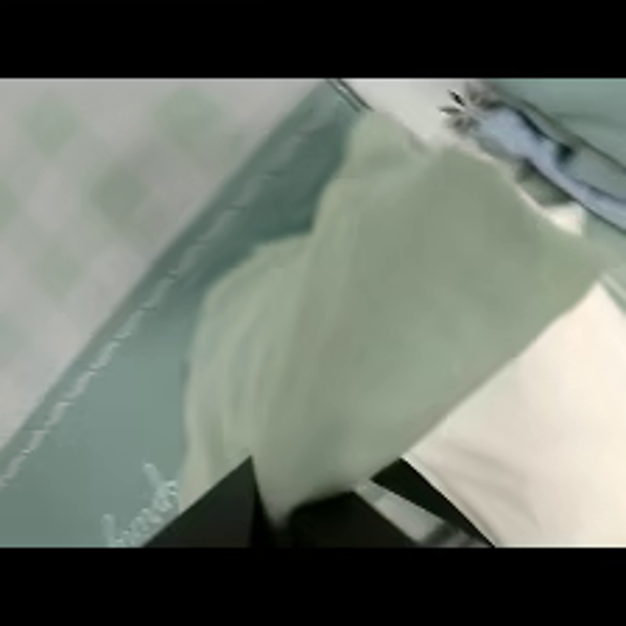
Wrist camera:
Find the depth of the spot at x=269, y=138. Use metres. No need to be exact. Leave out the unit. 0.49
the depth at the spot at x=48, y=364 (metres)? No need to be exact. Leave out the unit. 0.57
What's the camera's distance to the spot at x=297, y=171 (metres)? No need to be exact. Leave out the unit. 0.49
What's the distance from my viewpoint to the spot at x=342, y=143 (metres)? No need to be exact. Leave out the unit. 0.47
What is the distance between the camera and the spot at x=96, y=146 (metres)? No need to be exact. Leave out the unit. 0.53
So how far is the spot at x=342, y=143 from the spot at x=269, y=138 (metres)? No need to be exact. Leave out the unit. 0.06
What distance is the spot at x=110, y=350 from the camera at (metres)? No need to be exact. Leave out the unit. 0.55
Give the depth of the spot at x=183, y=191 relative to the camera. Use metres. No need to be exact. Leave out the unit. 0.51
